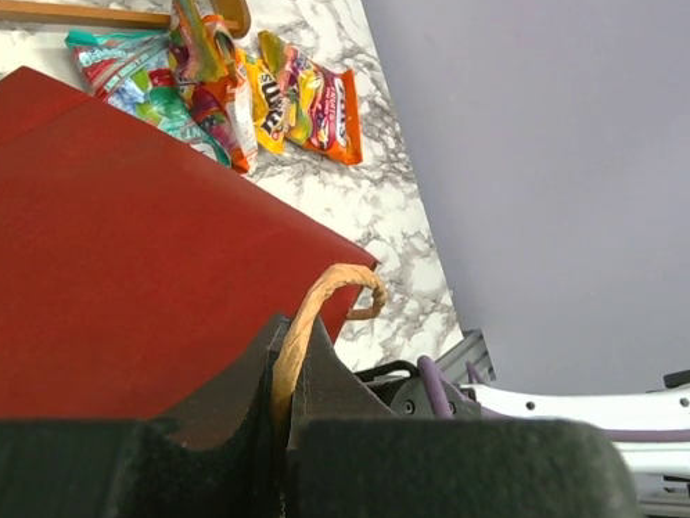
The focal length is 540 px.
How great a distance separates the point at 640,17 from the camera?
28.14 inches

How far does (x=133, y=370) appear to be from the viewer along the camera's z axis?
0.17m

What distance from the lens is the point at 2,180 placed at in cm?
24.4

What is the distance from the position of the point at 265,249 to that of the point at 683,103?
2.293 feet

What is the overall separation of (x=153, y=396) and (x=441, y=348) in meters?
0.71

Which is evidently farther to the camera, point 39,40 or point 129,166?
point 39,40

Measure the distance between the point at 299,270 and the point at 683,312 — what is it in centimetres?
72.6

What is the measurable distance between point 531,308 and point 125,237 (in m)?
0.76

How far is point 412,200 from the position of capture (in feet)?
2.85

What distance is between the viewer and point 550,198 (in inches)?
32.39

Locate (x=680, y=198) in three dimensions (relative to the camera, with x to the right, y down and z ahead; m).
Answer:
(0.443, -0.080, 0.732)

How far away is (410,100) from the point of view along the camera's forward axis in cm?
91.3

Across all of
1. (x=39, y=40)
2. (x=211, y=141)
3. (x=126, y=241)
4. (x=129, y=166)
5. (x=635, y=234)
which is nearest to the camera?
(x=126, y=241)

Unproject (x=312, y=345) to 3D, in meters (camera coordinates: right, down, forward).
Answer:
(-0.007, 0.018, 0.115)

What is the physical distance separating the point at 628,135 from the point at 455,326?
37.3cm

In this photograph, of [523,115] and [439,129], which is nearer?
[523,115]

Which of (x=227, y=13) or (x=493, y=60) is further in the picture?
(x=493, y=60)

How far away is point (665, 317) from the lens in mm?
771

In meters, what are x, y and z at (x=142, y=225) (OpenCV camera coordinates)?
(-0.087, -0.014, 0.227)

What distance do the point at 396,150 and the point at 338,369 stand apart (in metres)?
0.79

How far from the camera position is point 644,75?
725 mm

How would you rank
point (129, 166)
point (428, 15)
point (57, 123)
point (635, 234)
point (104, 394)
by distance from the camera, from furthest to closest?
point (428, 15), point (635, 234), point (57, 123), point (129, 166), point (104, 394)

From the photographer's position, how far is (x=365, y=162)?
78.5 cm
